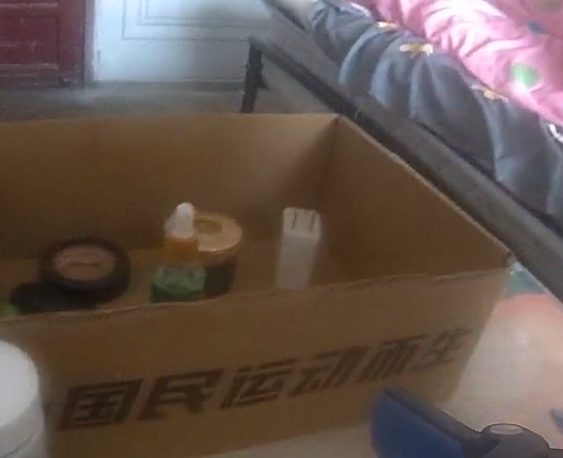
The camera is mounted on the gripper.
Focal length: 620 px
[request] The surface at x=32, y=91 — depth? [cm]
[reply] Approximately 194 centimeters.
[request] Estimate how far from the lens the surface at x=205, y=1 is. [cm]
[reply] Estimated at 205 centimeters.
[request] Is the surface at x=555, y=433 less than 60 centimeters away from where the picture was taken? Return a boolean.
[reply] True
[request] Determine whether the surface at x=501, y=436 is located at a distance greater than 4 centimeters from the camera. Return a boolean.
[reply] True
